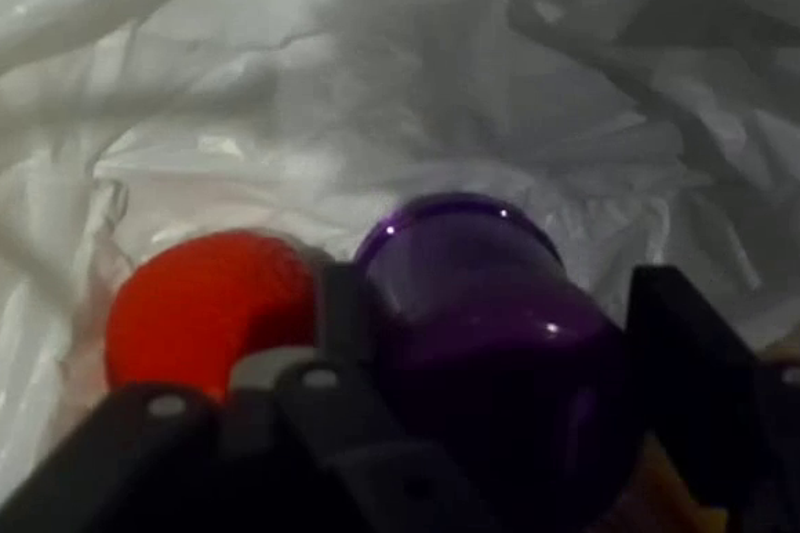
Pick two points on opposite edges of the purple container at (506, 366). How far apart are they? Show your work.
True span ≈ 6.4 cm
Edges: (388, 217), (609, 504)
Span in the image = sqrt((609 - 388)^2 + (504 - 217)^2) = 362 px
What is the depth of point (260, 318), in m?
0.181
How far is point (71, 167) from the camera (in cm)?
18.5
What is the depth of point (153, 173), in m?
0.192
